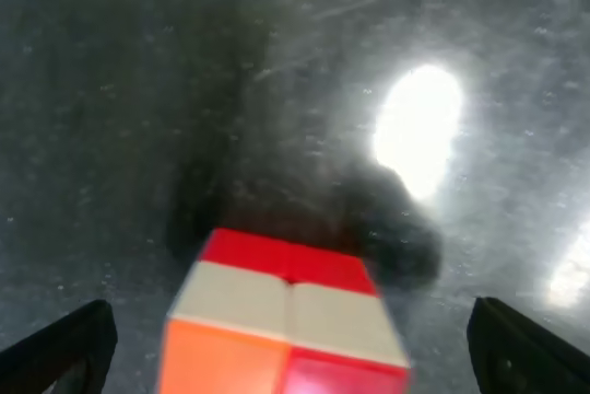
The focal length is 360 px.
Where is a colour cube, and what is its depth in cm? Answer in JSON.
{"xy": [287, 317], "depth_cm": 8.2}
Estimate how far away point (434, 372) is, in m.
0.131
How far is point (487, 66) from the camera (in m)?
0.104
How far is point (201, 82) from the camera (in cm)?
10.9
